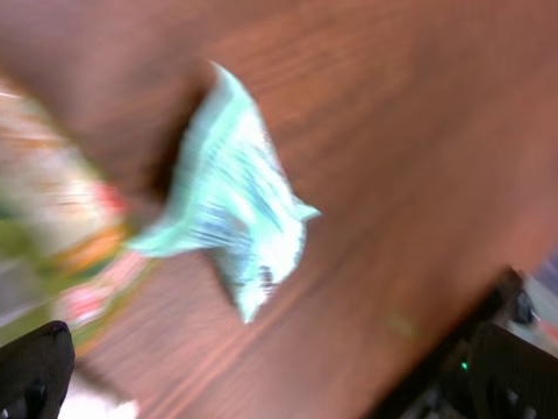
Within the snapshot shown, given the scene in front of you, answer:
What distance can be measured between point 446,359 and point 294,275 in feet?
0.807

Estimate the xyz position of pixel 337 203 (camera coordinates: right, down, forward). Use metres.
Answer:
(0.041, -0.004, 0.271)

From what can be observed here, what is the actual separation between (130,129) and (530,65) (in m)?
0.366

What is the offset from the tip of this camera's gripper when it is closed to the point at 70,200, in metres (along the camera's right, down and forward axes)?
(-0.070, -0.037, 0.037)

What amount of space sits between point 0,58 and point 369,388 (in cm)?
37.9

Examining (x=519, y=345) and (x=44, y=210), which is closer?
(x=519, y=345)

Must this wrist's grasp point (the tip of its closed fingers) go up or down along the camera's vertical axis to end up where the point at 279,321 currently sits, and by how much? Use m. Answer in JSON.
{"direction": "down", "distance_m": 0.047}

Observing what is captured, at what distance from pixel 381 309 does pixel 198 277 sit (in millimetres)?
188

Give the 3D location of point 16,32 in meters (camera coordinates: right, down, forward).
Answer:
(-0.104, -0.071, 0.145)

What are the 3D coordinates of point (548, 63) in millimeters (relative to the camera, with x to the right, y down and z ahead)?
(261, -142, 374)

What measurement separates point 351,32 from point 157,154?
142 mm

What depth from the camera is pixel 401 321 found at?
14.38 inches

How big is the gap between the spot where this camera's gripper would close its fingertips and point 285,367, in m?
0.215

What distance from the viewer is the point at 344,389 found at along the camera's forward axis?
1.131ft

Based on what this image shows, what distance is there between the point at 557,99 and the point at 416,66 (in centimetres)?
23.3

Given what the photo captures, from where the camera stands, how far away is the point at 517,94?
14.17 inches

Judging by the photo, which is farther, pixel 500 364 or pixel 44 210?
pixel 44 210

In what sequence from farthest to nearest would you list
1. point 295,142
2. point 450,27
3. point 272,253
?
point 450,27 → point 295,142 → point 272,253

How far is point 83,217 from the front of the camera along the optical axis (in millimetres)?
135

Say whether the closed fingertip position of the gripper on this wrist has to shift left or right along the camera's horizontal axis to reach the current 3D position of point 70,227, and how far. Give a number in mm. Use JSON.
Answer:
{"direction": "left", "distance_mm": 72}

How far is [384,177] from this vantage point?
11.44 inches

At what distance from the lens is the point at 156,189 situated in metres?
0.194

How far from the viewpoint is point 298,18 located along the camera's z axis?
213 millimetres

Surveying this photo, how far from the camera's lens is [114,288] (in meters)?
0.152

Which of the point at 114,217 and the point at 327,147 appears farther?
the point at 327,147

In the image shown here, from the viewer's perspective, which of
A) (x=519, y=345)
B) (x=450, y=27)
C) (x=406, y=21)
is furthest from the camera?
(x=450, y=27)

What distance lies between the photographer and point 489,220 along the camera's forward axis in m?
0.401
